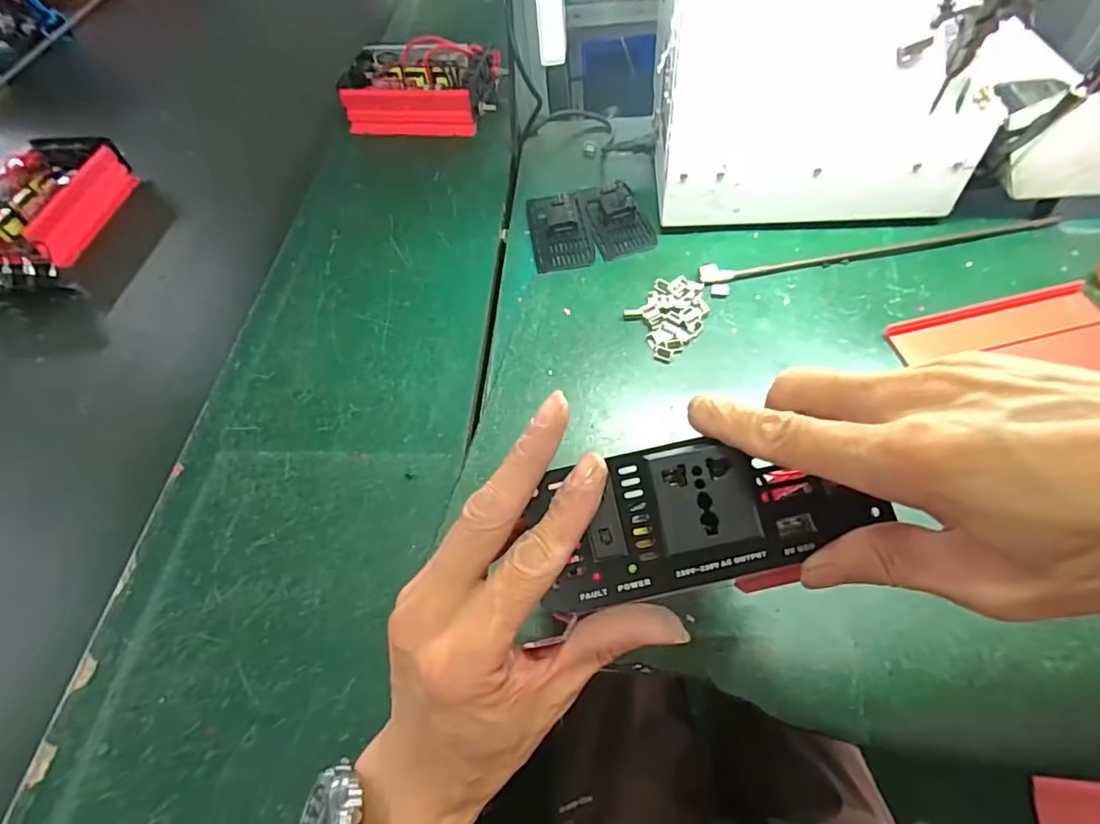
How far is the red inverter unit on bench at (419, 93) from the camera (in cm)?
87.0
